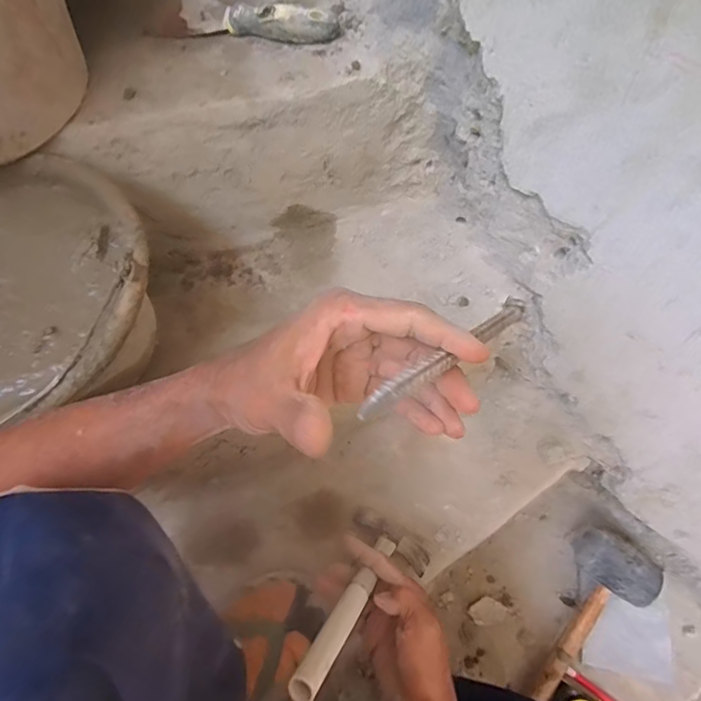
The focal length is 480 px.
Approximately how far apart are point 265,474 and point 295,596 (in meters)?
0.151

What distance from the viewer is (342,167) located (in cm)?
51.9

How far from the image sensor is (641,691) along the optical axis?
0.674 meters

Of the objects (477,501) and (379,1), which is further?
(477,501)

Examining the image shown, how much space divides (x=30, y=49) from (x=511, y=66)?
370mm

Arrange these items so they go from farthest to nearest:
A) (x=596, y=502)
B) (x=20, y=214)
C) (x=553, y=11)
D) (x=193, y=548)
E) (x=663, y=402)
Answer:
(x=596, y=502) → (x=193, y=548) → (x=663, y=402) → (x=20, y=214) → (x=553, y=11)

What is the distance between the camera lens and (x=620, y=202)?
1.210 feet

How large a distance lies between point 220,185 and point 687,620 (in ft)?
2.804

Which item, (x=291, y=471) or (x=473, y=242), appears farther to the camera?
(x=291, y=471)

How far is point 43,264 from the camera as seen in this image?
40.9 centimetres

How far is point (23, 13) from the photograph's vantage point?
1.139 feet

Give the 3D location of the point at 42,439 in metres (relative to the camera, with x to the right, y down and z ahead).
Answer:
(-0.188, 0.054, 0.292)

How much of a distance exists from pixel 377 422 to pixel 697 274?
0.424m

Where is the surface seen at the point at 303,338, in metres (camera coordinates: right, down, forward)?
(-0.027, -0.007, 0.269)

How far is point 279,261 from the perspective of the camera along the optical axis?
57.9 cm

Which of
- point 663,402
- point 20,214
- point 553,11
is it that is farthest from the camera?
point 663,402

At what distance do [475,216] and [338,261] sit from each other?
0.164 m

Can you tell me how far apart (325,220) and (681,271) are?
14.43 inches

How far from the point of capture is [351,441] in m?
0.677

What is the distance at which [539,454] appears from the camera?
654mm

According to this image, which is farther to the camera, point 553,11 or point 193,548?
point 193,548

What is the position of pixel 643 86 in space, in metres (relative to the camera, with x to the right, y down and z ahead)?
(0.184, -0.167, 0.303)

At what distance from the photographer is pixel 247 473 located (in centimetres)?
64.0
